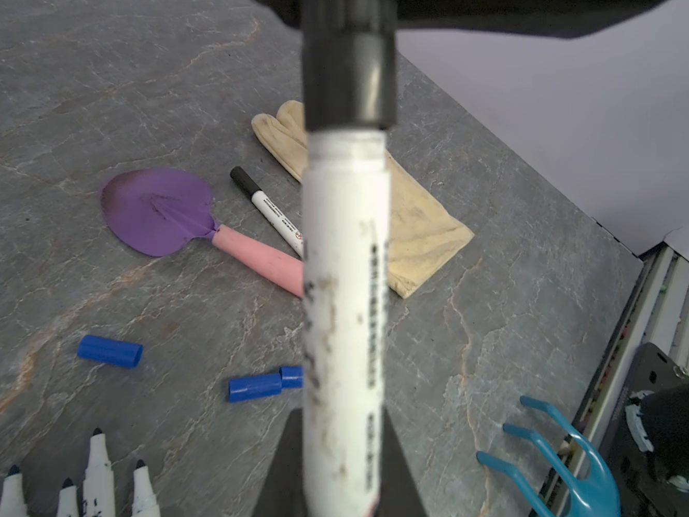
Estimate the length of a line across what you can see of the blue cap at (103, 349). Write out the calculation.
True size ≈ 3.7 cm
Opposite edges: (79, 345), (140, 357)
Size in pixels = √((140 − 79)² + (357 − 345)²) = 62 px
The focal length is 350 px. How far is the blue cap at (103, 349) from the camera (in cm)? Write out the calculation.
Distance from the camera = focal length × true size / size in pixels = 350 × 3.7 / 62 = 20.9 cm
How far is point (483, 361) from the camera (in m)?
0.306
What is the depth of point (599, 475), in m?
0.251
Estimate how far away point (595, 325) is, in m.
0.372
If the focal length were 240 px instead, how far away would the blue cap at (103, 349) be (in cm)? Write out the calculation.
Distance from the camera = focal length × true size / size in pixels = 240 × 3.7 / 62 = 14.3 cm
